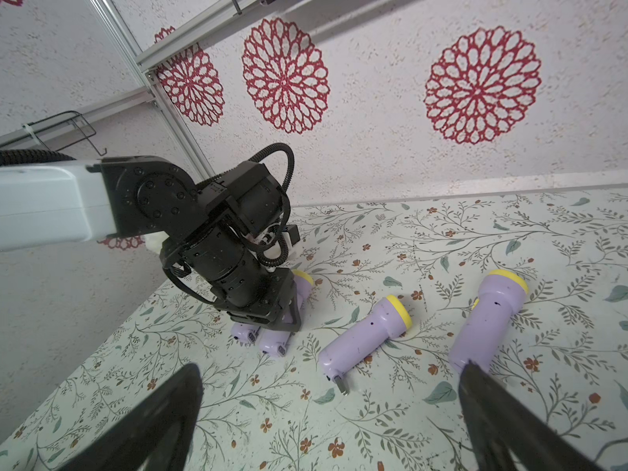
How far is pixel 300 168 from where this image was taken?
690mm

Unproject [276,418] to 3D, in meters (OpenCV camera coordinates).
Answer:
(-0.044, 0.207, 0.325)

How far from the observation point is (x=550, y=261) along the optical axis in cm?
33.0

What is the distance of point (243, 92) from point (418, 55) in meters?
0.396

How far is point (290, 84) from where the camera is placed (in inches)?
22.07

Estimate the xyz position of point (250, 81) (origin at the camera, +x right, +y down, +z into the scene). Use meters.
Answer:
(-0.142, -0.325, 0.600)

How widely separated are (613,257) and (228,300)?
479 mm

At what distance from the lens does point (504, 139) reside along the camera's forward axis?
0.444 meters

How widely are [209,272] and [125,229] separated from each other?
0.291 feet

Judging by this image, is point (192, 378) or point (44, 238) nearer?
point (192, 378)

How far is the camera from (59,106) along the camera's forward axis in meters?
0.588

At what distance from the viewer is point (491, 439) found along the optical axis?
0.078 m

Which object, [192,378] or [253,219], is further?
[253,219]

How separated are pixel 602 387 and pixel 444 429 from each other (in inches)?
5.76

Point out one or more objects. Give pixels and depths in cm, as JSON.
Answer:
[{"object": "loose flashlight", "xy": [365, 339], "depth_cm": 32.1}]

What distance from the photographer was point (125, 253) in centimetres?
68.9

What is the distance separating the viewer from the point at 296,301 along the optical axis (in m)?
0.362

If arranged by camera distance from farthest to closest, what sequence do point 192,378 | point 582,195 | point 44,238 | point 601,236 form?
point 582,195 → point 601,236 → point 44,238 → point 192,378
